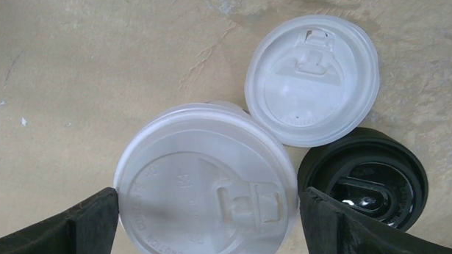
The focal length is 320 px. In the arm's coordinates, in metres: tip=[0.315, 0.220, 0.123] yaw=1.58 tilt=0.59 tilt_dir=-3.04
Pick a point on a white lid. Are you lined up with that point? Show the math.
White lid: pixel (313, 72)
Spot straight below the gripper: (209, 194)
Error right in the picture: about 0.068 m
Error up in the picture: about 0.051 m
Picture right, in the arm's axes = (cos(yaw), sin(yaw)) = (cos(1.58), sin(1.58)) = (-0.009, 1.000)
Picture up, in the arm's axes = (-sin(yaw), cos(yaw)) = (-1.000, -0.009)
Move = error right * picture right + error up * picture up = 0.068 * (-0.009, 1.000) + 0.051 * (-1.000, -0.009) = (-0.052, 0.068) m
Goal = tip + move = (0.315, 0.220) + (-0.052, 0.068) = (0.263, 0.288) m
Distance to move = sqrt((-0.052)^2 + 0.068^2) = 0.086 m
Lined up (within 0.02 m)? 0.086 >= 0.02, so no
